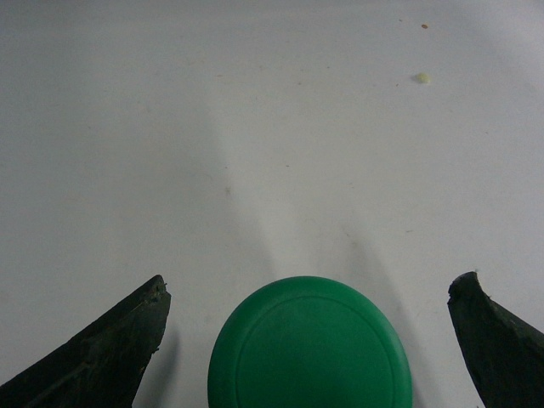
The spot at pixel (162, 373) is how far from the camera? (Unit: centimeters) 12.8
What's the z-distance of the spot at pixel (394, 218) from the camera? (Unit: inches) 6.6
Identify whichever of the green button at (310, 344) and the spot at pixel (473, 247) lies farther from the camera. spot at pixel (473, 247)
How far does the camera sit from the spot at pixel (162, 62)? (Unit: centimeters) 20.8
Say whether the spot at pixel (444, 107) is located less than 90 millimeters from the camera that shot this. nope
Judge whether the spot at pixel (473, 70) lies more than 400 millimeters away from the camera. nope
